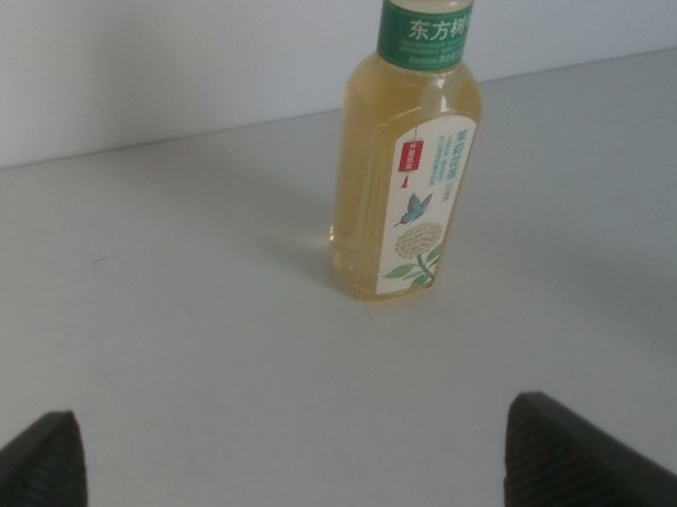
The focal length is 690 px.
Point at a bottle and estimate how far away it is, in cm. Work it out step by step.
Position in the image: (412, 107)
Edges: (341, 142), (467, 155)
Apparent size = sqrt((467 - 341)^2 + (155 - 142)^2) = 127 px
Physical size ≈ 6.5 cm
Distance = focal length * physical size / apparent size = 690 * 6.5 / 127 = 35.3 cm
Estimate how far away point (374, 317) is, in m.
0.409
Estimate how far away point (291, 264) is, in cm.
44.1
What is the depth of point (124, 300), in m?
0.416
